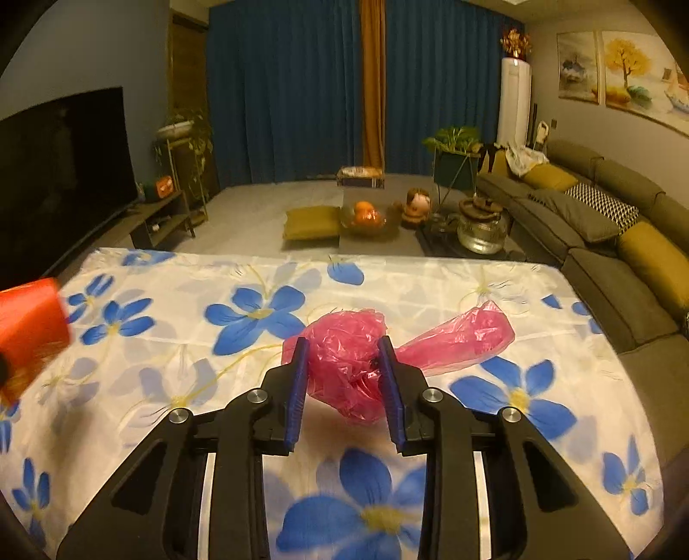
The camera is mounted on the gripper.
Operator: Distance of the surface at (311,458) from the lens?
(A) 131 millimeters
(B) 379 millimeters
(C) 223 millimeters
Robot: (A)
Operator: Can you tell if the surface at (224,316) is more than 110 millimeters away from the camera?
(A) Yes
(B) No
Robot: (A)
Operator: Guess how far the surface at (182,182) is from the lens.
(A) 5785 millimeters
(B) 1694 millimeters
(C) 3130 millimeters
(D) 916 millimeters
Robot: (B)
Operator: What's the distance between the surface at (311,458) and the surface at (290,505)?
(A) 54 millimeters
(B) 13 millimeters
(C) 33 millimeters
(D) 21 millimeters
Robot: (C)
